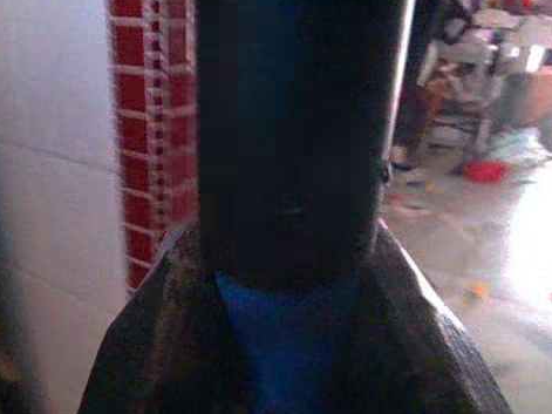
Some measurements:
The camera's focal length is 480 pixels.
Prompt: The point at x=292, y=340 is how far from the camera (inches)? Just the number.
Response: 2.7

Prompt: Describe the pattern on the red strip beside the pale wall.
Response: It has a grid of red tiles separated by pale lines.

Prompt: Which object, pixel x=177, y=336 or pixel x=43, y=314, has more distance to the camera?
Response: pixel x=43, y=314

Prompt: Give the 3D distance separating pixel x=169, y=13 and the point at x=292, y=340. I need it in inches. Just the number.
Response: 19.9

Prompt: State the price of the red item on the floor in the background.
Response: Can't tell its price from the photo

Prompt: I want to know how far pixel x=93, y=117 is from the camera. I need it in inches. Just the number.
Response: 22.8

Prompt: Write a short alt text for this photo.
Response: Dark object up close in a cluttered room

